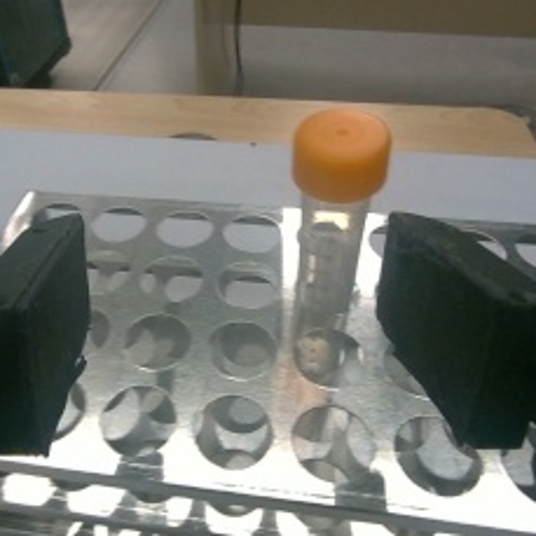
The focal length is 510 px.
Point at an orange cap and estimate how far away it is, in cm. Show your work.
Location: (342, 146)
Opposite edges: (293, 155), (387, 155)
Size in pixels = 387 − 293 = 94 px
True size ≈ 1.9 cm
Distance = focal length × true size ÷ size in pixels = 510 × 1.9 ÷ 94 = 10.3 cm
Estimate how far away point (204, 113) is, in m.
0.416
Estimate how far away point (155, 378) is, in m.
0.133
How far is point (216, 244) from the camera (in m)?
0.167
